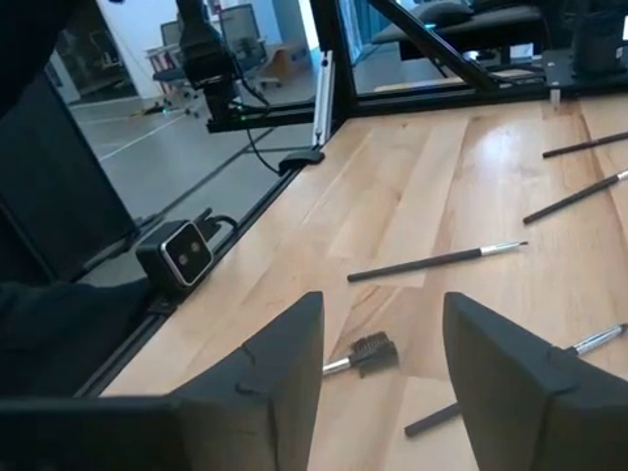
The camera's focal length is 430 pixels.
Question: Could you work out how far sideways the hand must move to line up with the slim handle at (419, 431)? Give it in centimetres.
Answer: Just about 2.6 centimetres right.

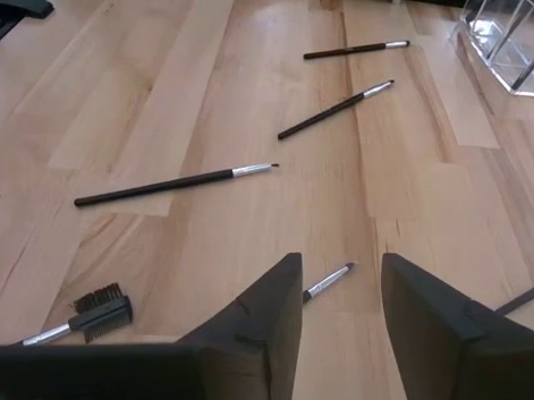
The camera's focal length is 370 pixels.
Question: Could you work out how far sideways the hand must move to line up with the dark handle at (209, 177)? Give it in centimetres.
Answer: Just about 8.5 centimetres left.

